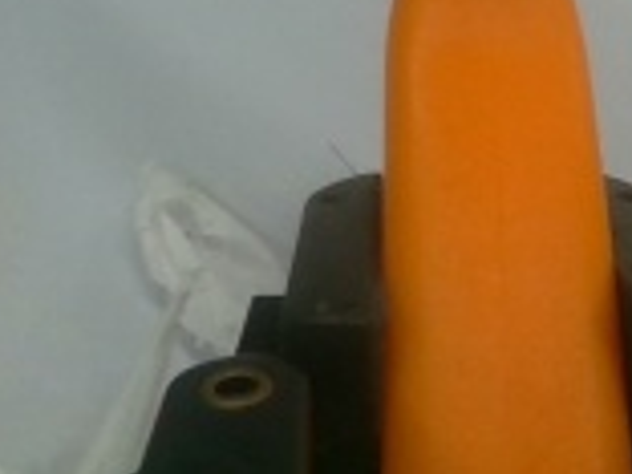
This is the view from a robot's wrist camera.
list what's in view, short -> orange bar-like object, dark gripper parts, crumpled white material, pale surface
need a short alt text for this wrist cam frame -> Smooth orange object at a dark gripper, pale background
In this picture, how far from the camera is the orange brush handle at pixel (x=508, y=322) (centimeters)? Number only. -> 8.0
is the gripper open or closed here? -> can't tell for sure, the orange object hides the gap
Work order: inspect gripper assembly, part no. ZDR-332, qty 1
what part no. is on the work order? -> ZDR-332
